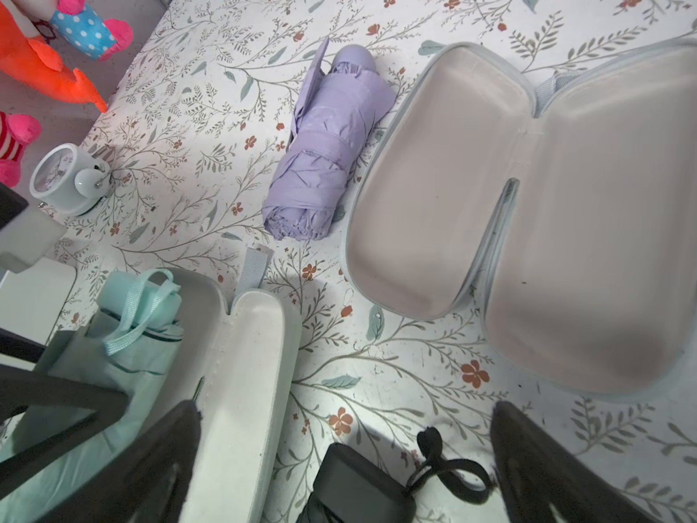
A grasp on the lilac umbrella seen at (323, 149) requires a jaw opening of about sixty-five millimetres.
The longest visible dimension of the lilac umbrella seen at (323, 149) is one hundred seventy-one millimetres.
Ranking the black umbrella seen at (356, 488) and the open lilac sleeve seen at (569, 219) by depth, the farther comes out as the open lilac sleeve.
